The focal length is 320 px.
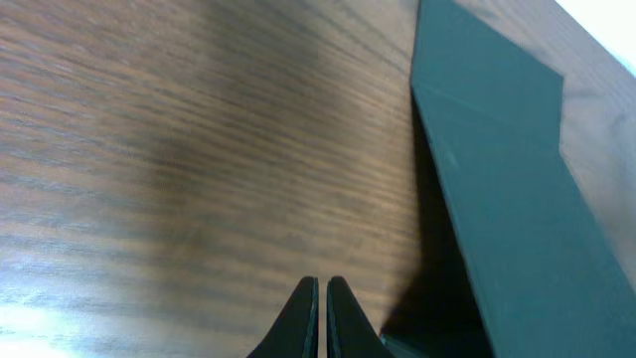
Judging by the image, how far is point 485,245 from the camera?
0.172 m

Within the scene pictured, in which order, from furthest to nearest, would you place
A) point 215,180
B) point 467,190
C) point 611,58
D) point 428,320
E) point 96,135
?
point 611,58
point 428,320
point 467,190
point 215,180
point 96,135

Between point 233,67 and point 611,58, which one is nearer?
point 233,67

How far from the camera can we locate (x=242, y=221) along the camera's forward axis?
0.531 feet

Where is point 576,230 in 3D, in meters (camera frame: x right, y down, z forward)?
(0.191, 0.038, 0.238)

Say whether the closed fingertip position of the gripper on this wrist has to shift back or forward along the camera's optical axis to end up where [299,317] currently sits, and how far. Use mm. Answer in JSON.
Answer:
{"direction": "back", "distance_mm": 27}

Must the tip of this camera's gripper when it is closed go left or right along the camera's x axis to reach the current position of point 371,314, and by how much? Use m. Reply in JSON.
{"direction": "right", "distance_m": 0.032}

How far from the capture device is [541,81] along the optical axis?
12.10 inches

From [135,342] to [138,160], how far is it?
0.256 feet

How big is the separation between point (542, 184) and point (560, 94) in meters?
0.139

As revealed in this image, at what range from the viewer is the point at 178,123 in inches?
5.84

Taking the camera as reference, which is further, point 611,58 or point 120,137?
point 611,58

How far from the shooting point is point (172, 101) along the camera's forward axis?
0.147 m

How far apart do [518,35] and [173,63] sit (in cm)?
29.8

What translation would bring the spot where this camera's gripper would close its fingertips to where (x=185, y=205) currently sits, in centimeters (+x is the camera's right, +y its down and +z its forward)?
(-6.2, -2.2, 5.3)

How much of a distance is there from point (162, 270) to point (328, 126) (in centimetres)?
11.3

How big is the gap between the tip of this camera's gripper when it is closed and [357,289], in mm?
107

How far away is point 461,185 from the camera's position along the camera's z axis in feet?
0.621

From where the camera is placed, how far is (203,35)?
0.155 m

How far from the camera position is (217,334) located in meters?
0.154

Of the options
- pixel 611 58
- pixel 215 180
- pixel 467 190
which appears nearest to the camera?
pixel 215 180

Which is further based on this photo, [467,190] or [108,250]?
[467,190]

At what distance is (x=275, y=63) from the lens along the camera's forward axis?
17.3 cm

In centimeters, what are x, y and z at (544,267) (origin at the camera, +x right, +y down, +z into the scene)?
(13.4, 5.2, 19.2)

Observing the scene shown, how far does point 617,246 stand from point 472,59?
32.4 cm

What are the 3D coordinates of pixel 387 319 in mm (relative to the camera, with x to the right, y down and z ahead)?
(42, 89, 206)

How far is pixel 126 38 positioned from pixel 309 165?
0.104 metres
